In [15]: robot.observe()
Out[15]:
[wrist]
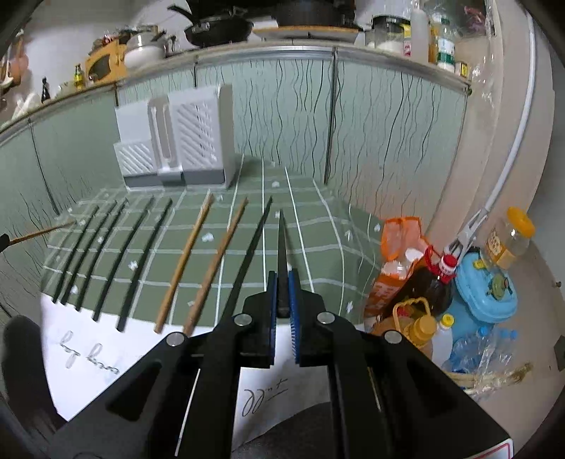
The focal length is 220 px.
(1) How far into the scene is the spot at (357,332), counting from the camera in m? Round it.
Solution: Around 0.07 meters.
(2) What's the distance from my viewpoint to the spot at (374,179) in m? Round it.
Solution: Around 0.64 meters.
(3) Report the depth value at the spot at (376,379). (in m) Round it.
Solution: Around 0.06 meters.
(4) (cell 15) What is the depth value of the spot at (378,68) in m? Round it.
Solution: Around 0.44 meters.
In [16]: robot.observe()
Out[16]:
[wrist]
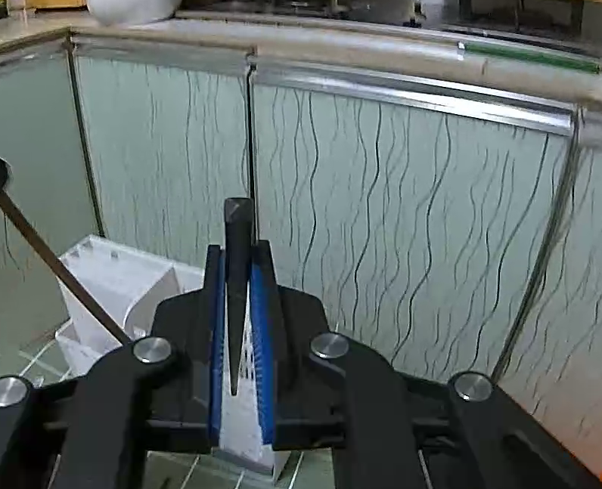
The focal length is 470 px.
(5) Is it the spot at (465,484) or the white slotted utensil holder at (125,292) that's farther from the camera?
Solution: The white slotted utensil holder at (125,292).
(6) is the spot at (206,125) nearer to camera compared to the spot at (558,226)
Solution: No.
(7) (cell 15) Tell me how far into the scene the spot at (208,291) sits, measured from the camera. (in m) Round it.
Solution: Around 0.21 meters.
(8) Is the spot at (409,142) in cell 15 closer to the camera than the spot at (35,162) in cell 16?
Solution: Yes.
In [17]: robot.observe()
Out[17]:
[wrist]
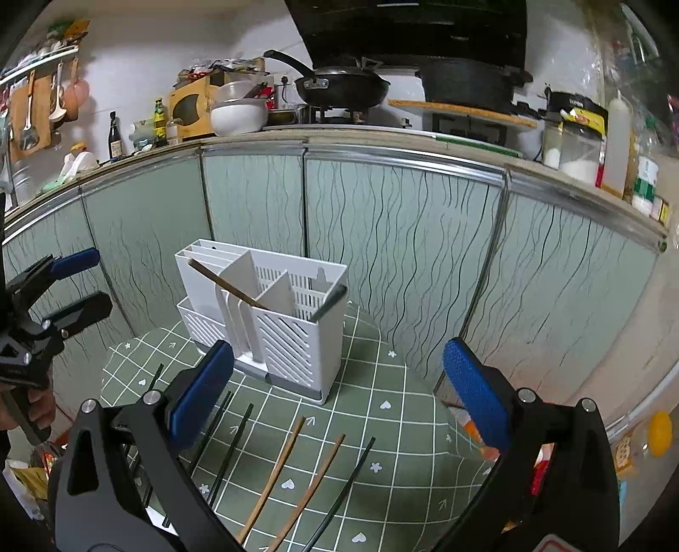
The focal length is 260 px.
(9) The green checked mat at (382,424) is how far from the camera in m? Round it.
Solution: Around 0.31 meters.
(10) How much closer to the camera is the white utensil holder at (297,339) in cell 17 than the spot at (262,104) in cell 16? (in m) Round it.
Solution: 0.37 meters.
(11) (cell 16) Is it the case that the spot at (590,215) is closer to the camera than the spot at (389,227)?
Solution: Yes.
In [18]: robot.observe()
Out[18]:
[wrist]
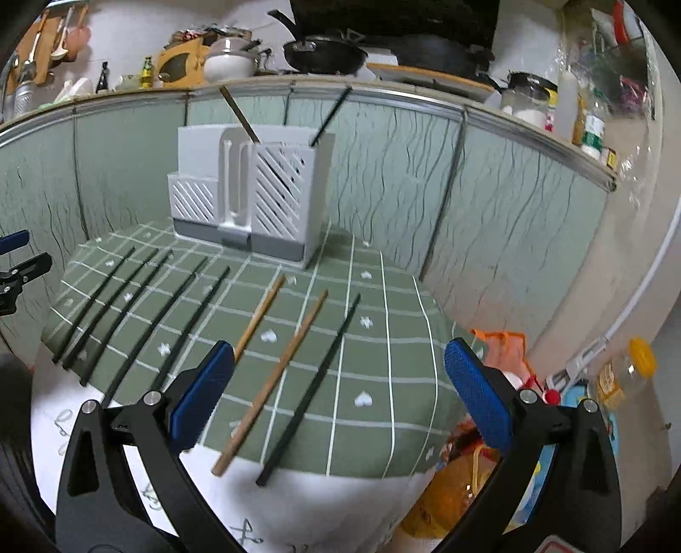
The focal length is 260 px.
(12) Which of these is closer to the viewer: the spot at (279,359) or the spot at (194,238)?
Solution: The spot at (279,359).
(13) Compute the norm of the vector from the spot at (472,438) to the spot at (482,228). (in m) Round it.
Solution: Around 0.50 meters.
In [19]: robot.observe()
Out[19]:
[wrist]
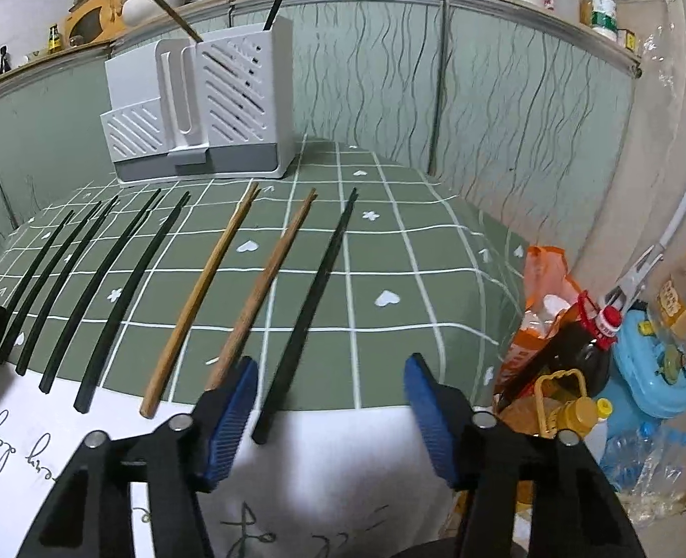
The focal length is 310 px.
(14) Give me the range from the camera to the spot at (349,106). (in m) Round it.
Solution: Around 0.57 meters.
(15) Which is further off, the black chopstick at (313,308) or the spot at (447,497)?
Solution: The black chopstick at (313,308).
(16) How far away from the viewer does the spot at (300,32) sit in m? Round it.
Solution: Around 0.48 meters.
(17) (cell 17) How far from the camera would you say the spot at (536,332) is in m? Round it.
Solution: Around 0.45 meters.
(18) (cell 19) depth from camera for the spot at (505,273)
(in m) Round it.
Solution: Around 0.26 meters.
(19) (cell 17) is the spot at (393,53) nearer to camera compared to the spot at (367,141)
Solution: No.
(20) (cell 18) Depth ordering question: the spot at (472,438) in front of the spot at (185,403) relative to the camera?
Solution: No.
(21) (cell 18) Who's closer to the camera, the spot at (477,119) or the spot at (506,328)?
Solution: The spot at (477,119).
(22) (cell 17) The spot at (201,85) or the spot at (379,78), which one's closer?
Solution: The spot at (379,78).
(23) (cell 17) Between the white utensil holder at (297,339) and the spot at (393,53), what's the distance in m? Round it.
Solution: Around 1.07 meters.
